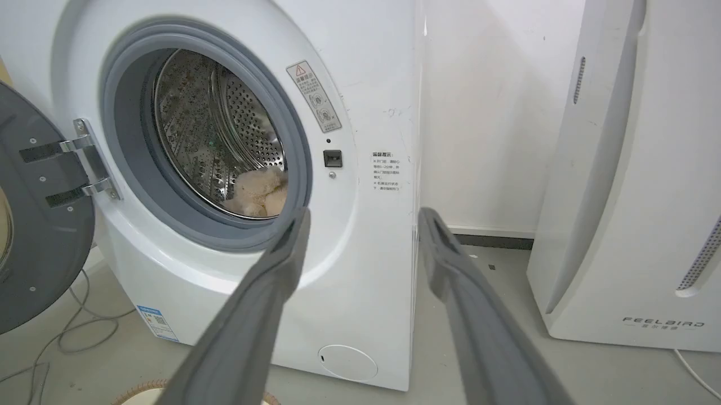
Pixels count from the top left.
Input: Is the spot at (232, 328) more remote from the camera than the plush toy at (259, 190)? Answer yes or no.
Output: No.
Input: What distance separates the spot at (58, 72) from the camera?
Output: 0.374 metres.
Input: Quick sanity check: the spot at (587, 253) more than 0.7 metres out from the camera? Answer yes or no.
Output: No.
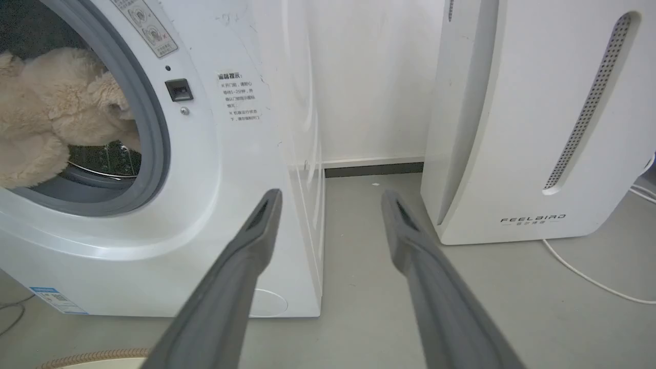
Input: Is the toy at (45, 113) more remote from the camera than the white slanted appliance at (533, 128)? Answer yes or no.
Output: No.
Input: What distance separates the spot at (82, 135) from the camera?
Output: 0.312 metres.
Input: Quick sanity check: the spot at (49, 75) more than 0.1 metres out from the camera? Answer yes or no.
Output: Yes.
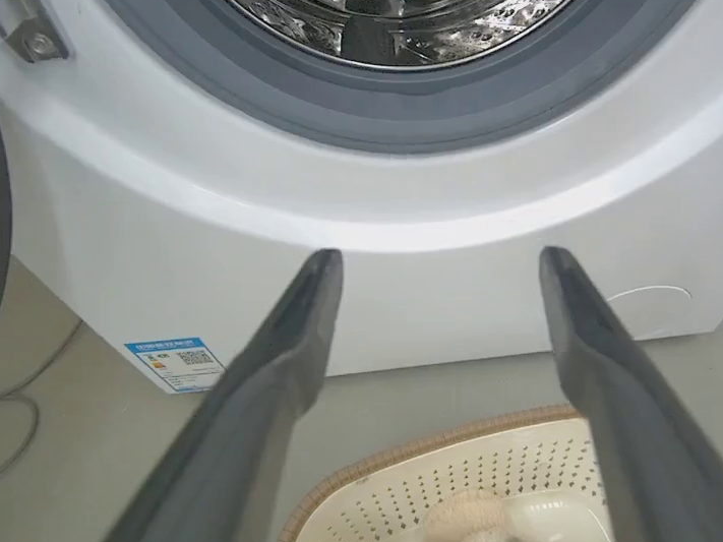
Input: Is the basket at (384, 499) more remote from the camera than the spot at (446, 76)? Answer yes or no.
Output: Yes.
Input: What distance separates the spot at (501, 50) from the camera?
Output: 0.345 metres.
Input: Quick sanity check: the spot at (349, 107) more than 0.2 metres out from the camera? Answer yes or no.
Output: Yes.
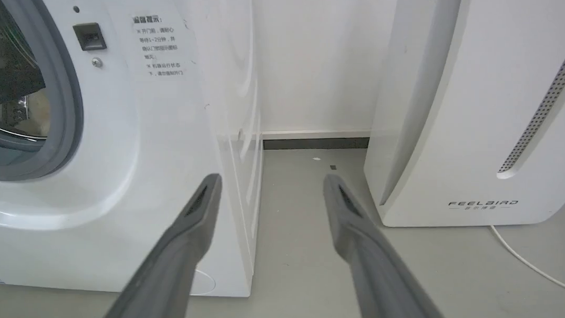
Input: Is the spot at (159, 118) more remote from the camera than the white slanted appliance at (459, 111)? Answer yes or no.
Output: No.
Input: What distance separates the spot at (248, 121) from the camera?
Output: 0.510 metres.
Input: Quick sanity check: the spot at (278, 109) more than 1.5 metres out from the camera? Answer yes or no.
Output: No.
